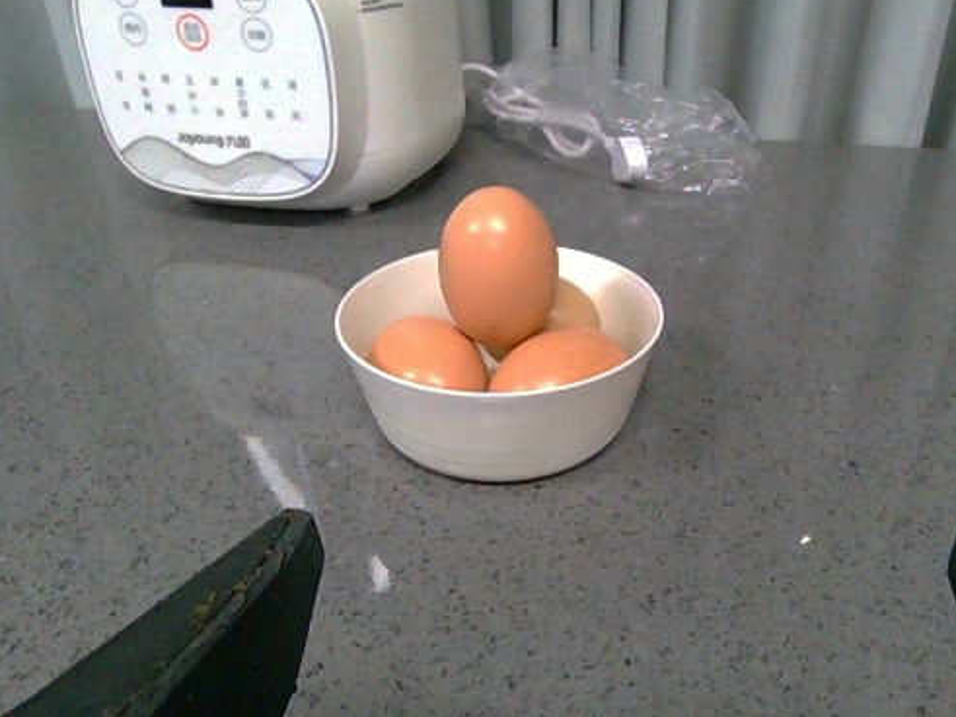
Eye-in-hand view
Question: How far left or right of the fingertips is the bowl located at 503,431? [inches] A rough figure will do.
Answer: left: 1 inch

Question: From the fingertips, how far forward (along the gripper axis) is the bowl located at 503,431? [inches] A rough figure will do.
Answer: 5 inches

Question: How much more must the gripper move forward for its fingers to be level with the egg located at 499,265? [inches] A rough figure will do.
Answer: 7 inches

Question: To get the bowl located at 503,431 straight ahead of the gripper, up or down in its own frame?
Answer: down

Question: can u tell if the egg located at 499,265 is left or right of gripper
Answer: left

